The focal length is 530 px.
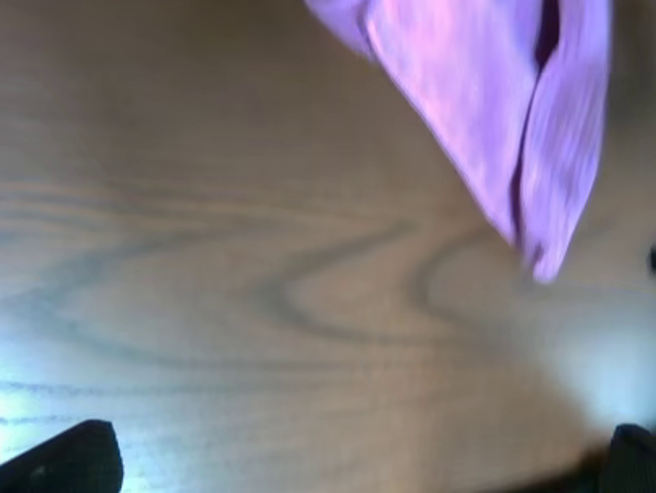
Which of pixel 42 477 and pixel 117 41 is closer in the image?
pixel 42 477

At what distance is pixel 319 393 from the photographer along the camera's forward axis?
0.311 metres

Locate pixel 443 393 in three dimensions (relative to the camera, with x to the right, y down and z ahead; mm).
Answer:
(78, 99, 350)

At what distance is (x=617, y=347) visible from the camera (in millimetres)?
423

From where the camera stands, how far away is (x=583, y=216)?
392 mm

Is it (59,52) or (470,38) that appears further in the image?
(470,38)

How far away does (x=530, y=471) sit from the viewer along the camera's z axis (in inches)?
15.47

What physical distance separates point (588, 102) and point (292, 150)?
21.0cm

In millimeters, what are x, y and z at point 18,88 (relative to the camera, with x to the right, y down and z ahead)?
(-135, -69, 237)

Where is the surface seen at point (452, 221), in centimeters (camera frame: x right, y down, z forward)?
(8.2, -1.6, 34.1)

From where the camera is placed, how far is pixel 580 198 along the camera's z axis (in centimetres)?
35.9

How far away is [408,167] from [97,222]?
177mm

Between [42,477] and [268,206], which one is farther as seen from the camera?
[268,206]

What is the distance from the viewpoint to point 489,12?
31.3 cm

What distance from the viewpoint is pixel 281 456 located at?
30.4cm

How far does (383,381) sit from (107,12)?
0.819 ft

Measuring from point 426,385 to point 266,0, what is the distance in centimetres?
24.9

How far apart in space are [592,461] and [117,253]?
40.4 cm

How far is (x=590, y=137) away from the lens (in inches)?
14.09

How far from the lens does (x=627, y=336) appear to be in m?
0.428

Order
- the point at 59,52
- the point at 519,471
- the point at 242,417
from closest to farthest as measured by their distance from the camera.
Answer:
the point at 59,52 < the point at 242,417 < the point at 519,471

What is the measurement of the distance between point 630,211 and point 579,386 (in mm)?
148

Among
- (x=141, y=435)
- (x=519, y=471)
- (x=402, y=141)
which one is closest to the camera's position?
(x=141, y=435)
